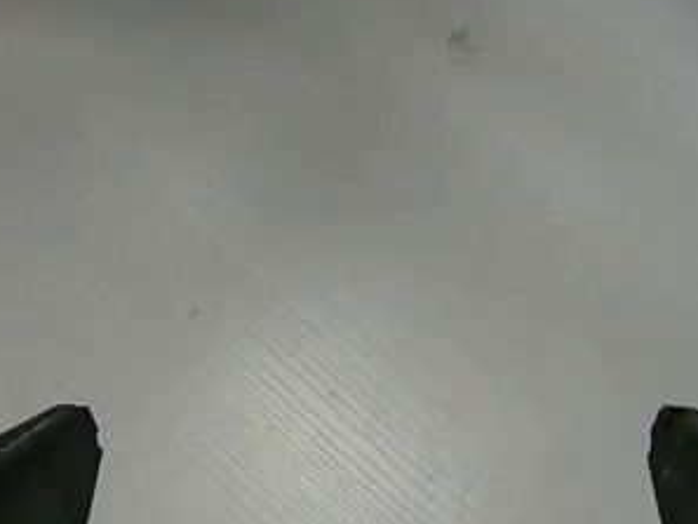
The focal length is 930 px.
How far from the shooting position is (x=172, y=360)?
12.76 inches

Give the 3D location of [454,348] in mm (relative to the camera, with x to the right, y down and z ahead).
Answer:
(38, 31, 333)

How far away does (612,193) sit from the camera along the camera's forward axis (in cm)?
37.5

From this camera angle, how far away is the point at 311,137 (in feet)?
1.25

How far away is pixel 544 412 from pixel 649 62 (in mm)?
184

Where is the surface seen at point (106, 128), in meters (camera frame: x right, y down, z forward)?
(-0.098, -0.054, 0.379)

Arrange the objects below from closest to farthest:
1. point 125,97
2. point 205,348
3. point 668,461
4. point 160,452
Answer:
point 668,461 → point 160,452 → point 205,348 → point 125,97

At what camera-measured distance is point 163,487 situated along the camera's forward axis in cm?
29.9

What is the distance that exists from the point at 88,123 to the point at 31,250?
6.3cm

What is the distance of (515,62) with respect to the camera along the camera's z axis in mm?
412

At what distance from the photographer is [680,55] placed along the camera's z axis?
1.380ft

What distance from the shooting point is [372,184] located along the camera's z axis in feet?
1.22

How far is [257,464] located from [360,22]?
0.695 ft

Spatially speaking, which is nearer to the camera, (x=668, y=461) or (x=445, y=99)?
(x=668, y=461)

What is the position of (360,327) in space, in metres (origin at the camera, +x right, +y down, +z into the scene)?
(0.004, 0.024, 0.335)

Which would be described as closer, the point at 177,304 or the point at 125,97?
the point at 177,304

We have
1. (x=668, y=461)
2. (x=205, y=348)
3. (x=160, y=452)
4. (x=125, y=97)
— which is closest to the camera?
(x=668, y=461)

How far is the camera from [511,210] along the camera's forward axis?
368 millimetres

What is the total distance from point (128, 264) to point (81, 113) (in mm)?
77

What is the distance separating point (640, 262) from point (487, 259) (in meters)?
0.06

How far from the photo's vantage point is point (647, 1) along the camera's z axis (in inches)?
17.29

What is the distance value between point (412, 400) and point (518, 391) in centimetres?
3.8

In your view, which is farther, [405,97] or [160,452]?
[405,97]
